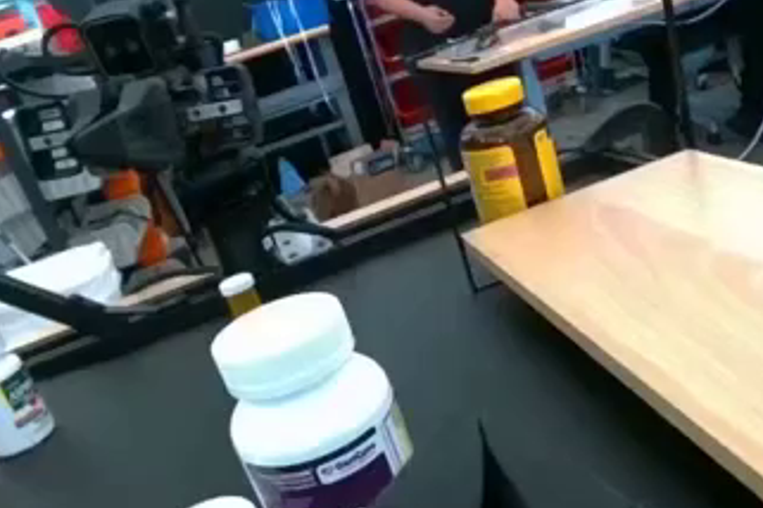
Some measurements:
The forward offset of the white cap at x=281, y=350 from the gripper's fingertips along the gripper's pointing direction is 0.154 m.
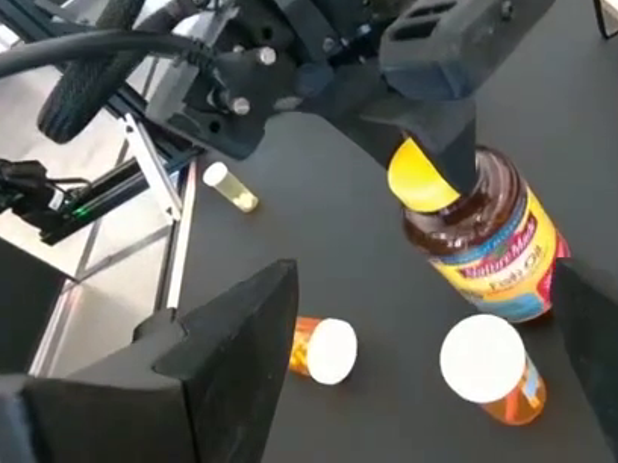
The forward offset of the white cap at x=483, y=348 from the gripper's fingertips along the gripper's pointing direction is 0.118 m.
